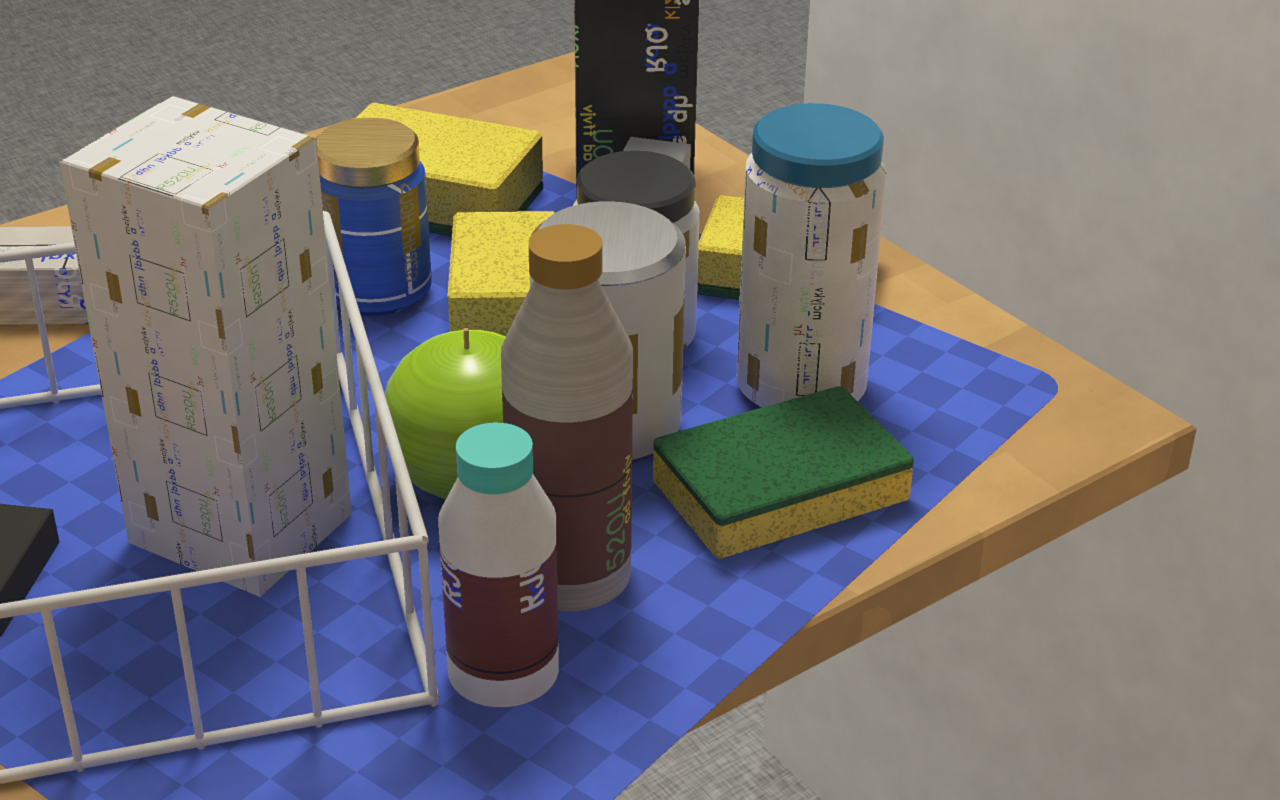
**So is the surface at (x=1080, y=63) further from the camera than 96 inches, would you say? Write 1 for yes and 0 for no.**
0

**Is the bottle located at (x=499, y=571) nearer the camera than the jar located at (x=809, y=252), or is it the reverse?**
The bottle

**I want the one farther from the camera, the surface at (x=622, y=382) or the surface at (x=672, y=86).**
The surface at (x=672, y=86)

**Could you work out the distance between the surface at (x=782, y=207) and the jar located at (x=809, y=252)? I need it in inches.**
1.0 inches

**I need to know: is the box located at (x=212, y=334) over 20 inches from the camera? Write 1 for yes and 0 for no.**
1

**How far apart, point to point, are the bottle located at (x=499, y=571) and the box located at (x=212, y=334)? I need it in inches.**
6.0 inches

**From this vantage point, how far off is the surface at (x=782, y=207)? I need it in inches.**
36.1 inches

